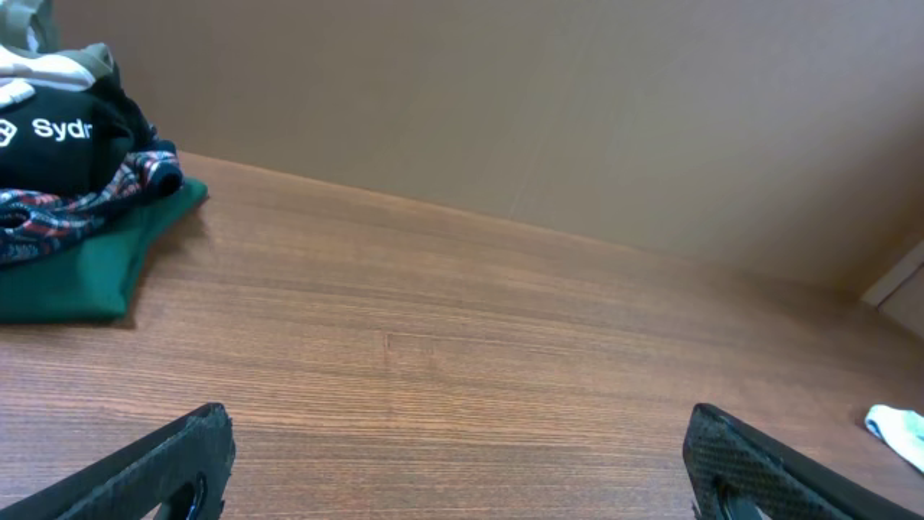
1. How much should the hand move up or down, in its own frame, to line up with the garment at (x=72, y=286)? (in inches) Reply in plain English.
For the arm to point straight at the garment at (x=72, y=286), its up/down shift in the gripper frame is 2.7 inches down.
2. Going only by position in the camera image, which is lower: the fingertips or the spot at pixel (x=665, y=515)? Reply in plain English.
The spot at pixel (x=665, y=515) is lower in the camera image.
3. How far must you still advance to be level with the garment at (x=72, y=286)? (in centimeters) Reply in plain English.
Projected onto the approach axis, the distance from the fingertips to the garment at (x=72, y=286) comes to 18.2 centimeters.
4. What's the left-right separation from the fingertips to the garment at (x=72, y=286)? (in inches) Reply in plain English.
The sideways correction needed to align the end effector with the garment at (x=72, y=286) is 9.6 inches to the left.
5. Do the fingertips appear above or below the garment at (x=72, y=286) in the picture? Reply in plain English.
In the picture, the fingertips are below the garment at (x=72, y=286).
